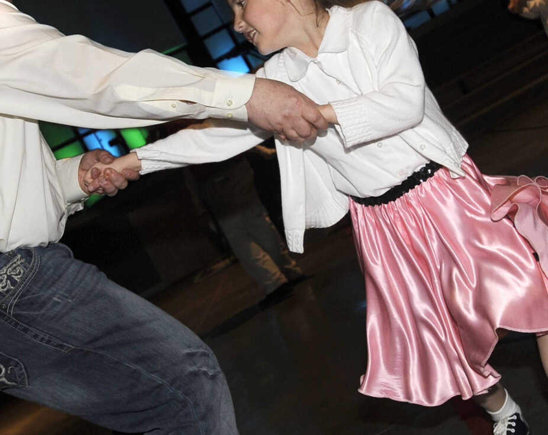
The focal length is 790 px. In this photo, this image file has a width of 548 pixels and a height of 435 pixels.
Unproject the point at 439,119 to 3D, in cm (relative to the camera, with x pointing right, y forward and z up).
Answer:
(44, 212, 26)

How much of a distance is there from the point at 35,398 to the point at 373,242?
978mm

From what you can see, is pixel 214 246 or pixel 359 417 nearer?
pixel 359 417

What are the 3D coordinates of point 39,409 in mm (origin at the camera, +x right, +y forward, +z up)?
(-1968, 6531, -1611)

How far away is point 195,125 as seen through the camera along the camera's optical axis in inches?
92.3

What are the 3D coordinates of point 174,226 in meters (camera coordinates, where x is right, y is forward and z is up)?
(-1.26, 9.92, -0.11)

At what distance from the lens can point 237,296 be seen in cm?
691

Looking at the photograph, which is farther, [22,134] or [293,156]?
[293,156]

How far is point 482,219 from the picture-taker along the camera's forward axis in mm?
2010

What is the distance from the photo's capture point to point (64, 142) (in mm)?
13422

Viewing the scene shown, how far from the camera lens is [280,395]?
3.74 metres

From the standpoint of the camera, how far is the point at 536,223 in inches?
79.1

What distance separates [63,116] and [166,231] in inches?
324

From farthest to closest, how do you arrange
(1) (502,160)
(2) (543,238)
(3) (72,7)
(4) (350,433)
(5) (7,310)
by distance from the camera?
(3) (72,7) > (1) (502,160) > (4) (350,433) > (2) (543,238) > (5) (7,310)

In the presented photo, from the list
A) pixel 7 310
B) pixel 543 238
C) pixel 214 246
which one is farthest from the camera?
pixel 214 246

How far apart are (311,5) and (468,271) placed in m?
0.85

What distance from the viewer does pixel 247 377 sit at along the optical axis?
433 centimetres

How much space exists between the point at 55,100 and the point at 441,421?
1655 millimetres

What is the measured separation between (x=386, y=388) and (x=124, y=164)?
97cm

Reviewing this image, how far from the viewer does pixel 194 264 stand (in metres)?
9.93

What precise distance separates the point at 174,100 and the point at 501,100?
7419 mm

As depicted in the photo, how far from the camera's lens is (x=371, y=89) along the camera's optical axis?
6.77 feet

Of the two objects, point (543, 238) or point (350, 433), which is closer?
point (543, 238)
